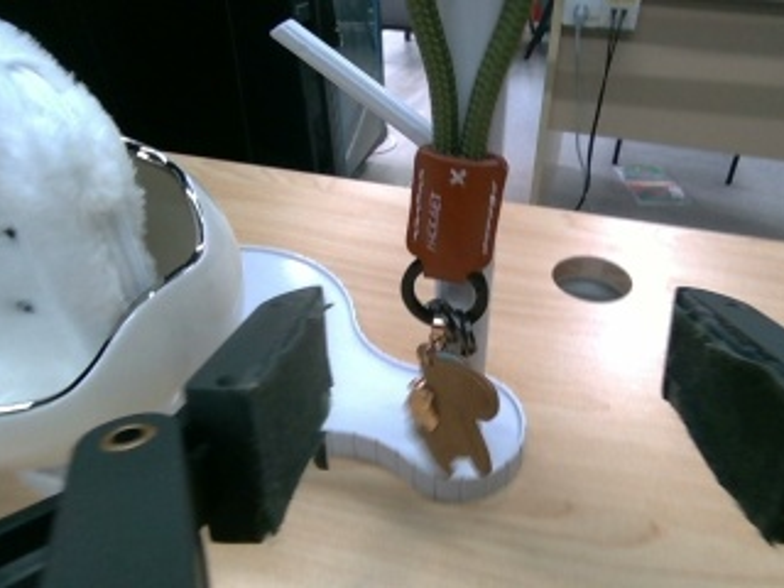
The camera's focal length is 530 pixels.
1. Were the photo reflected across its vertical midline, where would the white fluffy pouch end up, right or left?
right
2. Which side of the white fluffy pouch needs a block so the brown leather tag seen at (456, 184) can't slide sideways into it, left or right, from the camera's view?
right
